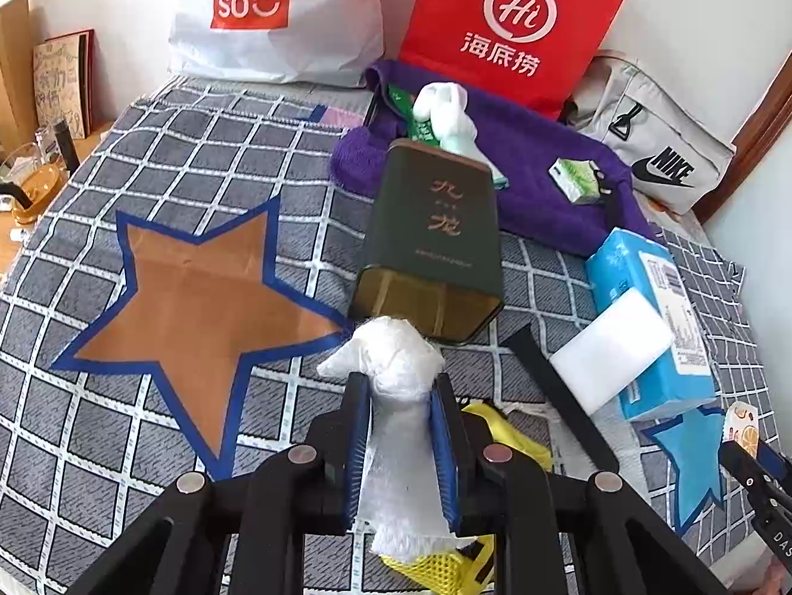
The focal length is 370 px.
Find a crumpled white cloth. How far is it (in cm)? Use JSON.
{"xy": [394, 360], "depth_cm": 12.0}
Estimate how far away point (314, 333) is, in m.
0.21
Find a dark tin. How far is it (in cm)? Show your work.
Pixel: (433, 241)
Opposite edges: (368, 225), (501, 261)
Size in the image = √((501 − 368)² + (261 − 225)²) = 138 px
Actual size ≈ 7.7 cm
Depth = focal length × actual size / size in the image = 370 × 7.7 / 138 = 20.6 cm
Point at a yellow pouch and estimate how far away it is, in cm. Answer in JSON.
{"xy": [451, 563], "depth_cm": 14.2}
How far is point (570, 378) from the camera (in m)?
0.22
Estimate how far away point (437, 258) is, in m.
0.19
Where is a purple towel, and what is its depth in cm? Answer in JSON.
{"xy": [528, 163], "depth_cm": 38.3}
